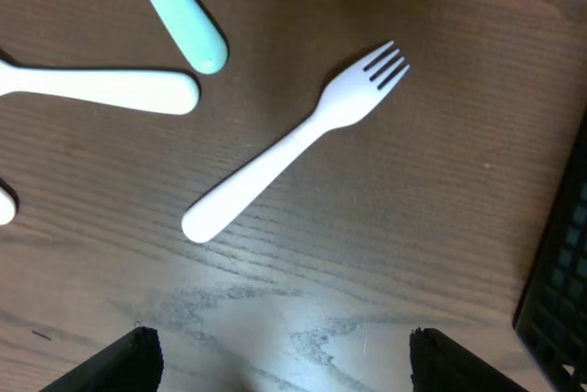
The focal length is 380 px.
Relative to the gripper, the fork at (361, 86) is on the right.
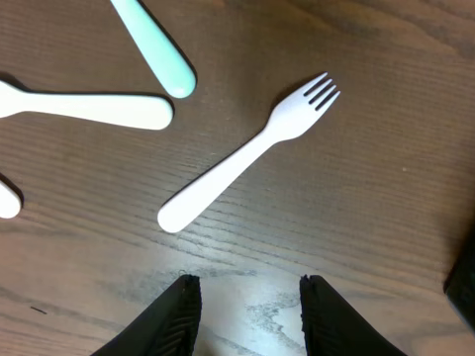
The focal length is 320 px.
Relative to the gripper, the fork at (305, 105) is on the right.
